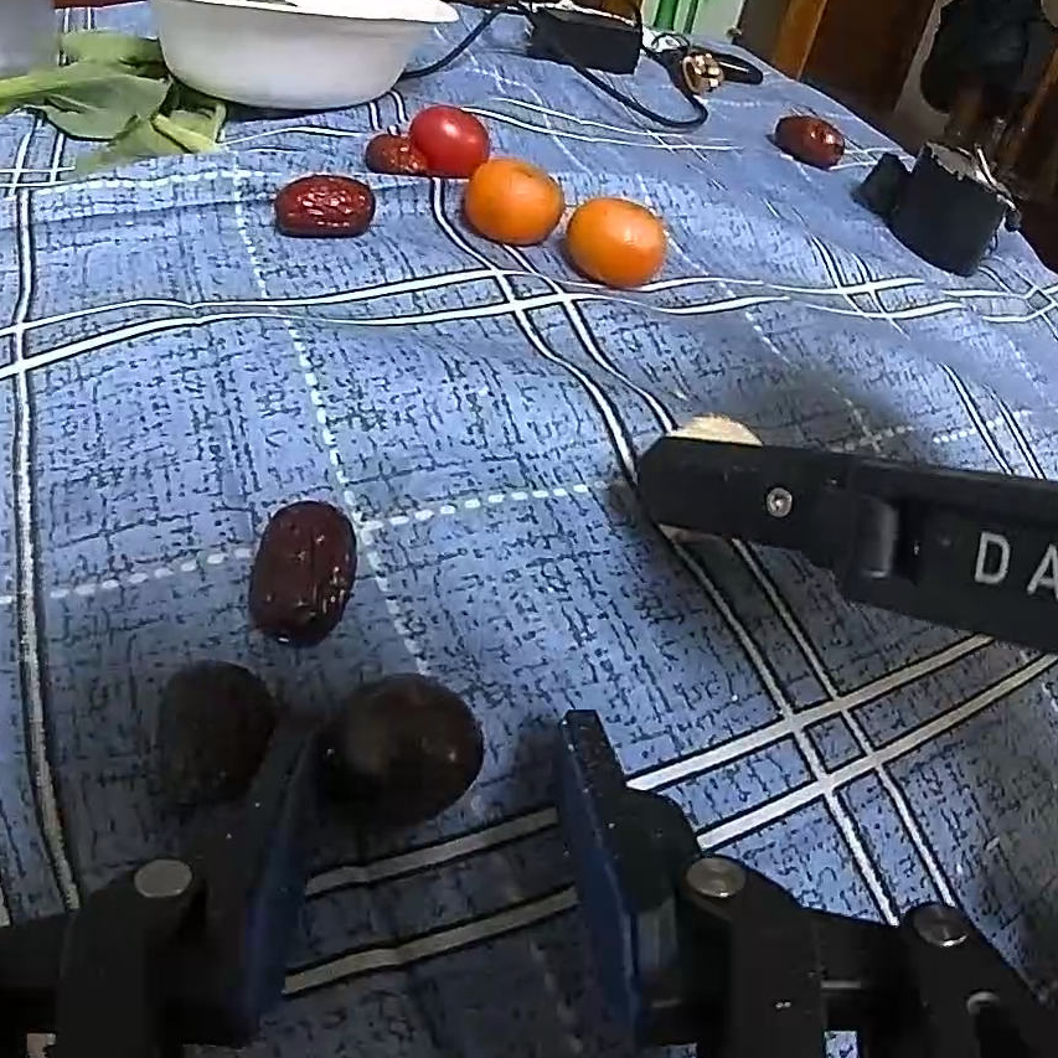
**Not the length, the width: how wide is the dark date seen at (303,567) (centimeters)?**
1.9 centimeters

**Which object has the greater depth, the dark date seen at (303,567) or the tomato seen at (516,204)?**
the tomato

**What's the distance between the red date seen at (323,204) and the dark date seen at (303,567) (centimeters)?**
14.0 centimeters

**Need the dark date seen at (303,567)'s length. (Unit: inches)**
1.1 inches

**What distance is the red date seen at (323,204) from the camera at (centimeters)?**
22.3 centimeters

